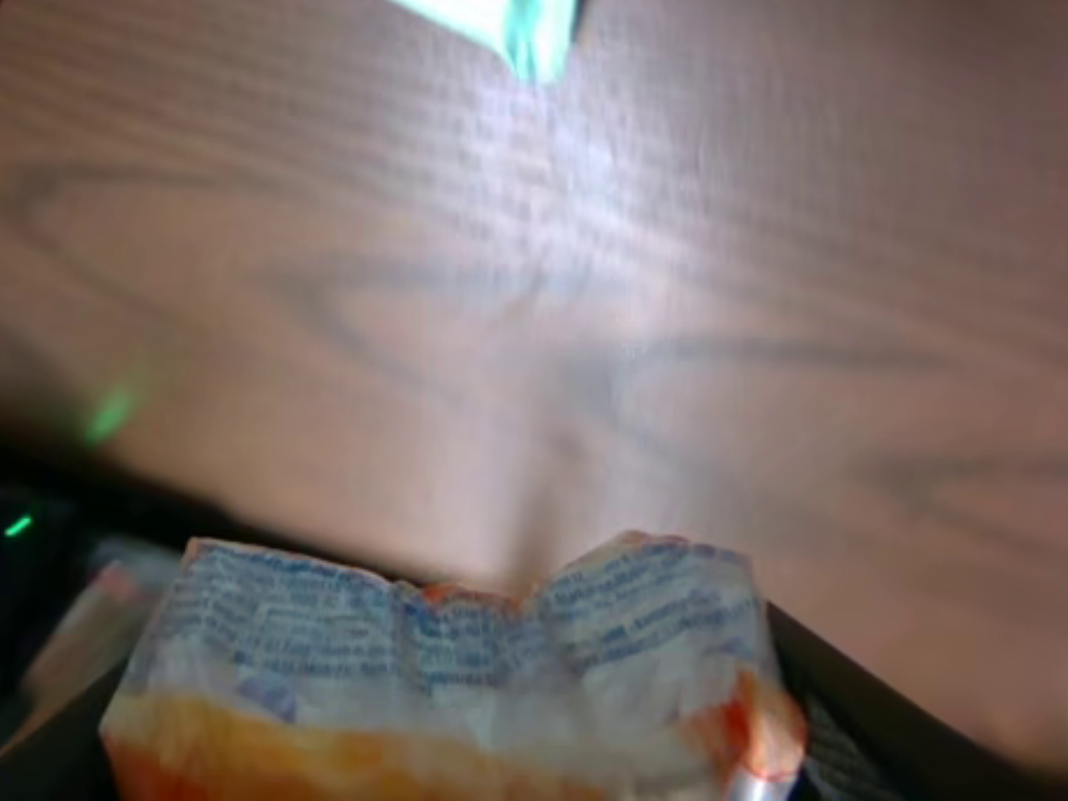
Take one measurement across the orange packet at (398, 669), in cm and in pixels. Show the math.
Physical size ≈ 6.4 cm
Edges: (128, 669), (777, 669)
Apparent size = 777 − 128 = 649 px
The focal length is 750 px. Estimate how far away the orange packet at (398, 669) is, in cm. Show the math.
Depth = focal length × physical size ÷ apparent size = 750 × 6.4 ÷ 649 = 7.4 cm
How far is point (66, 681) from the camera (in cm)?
36.3
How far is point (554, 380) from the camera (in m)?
0.242
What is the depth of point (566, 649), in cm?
7.9
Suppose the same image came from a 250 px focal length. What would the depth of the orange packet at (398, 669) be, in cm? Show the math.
Depth = focal length × physical size ÷ apparent size = 250 × 6.4 ÷ 649 = 2.5 cm
